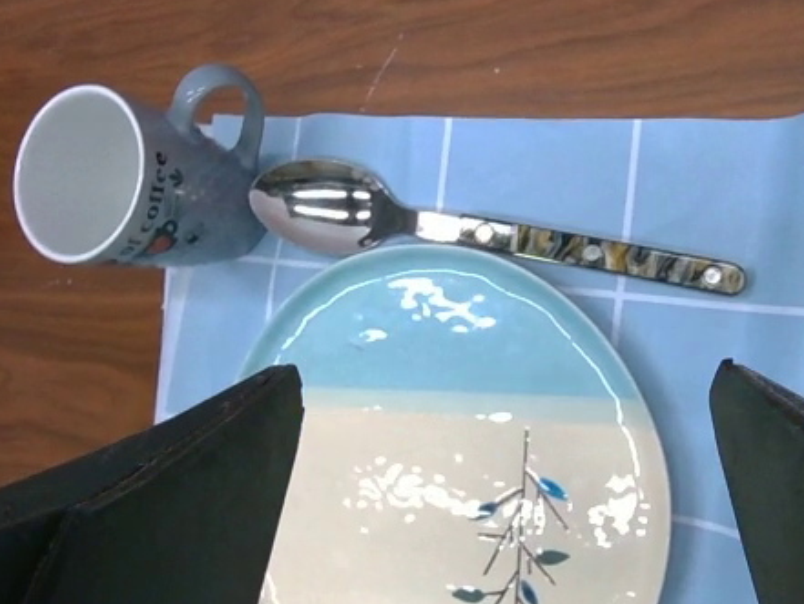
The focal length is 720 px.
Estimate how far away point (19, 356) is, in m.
0.41
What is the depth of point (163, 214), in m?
0.27
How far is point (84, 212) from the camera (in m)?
0.29
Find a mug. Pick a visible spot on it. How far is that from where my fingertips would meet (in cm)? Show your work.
Where the fingertips would meet: at (503, 380), depth: about 14.9 cm
Mug: at (113, 201), depth: about 29.4 cm
Forward = object depth - fingertip depth = 29.4 - 14.9 = 14.5 cm
Right of the fingertips: about -16.2 cm
Down from the fingertips: about -5.6 cm
Total distance = sqrt(forward^2 + right^2 + down^2) = sqrt(14.5^2 + (-16.2)^2 + (-5.6)^2) = 22.5 cm
